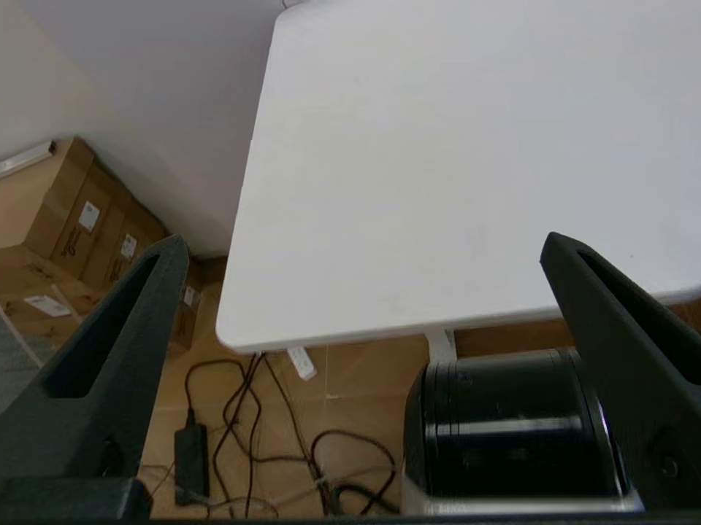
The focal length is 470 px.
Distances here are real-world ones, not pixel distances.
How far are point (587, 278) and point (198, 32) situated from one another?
87.7 cm

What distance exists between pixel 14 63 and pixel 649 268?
114.7cm

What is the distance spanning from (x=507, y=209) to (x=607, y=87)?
0.547 feet

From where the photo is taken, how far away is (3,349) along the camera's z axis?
174.0cm

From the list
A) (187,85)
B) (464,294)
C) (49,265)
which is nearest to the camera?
(464,294)

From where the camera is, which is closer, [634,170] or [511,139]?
[634,170]

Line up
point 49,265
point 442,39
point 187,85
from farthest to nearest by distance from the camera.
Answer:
point 49,265 > point 187,85 > point 442,39

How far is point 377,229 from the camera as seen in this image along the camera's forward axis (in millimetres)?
459

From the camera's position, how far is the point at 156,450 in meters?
1.29

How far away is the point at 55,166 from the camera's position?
104.2 cm

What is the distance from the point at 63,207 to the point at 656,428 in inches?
46.50

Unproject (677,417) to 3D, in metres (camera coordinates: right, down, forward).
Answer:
(0.053, 0.025, 0.077)

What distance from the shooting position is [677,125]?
1.352ft

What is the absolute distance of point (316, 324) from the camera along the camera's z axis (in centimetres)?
42.2

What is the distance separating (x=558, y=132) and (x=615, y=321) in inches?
15.97

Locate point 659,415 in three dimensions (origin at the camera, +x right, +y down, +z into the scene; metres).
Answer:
(0.053, 0.026, 0.082)

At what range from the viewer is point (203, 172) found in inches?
43.95

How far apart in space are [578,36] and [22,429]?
59.2 cm

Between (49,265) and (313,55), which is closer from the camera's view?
(313,55)

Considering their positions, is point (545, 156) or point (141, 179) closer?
point (545, 156)

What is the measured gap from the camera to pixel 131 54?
0.85m

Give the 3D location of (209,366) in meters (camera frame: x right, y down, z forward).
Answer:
(-0.419, 0.309, 1.382)

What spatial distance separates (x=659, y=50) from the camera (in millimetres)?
462
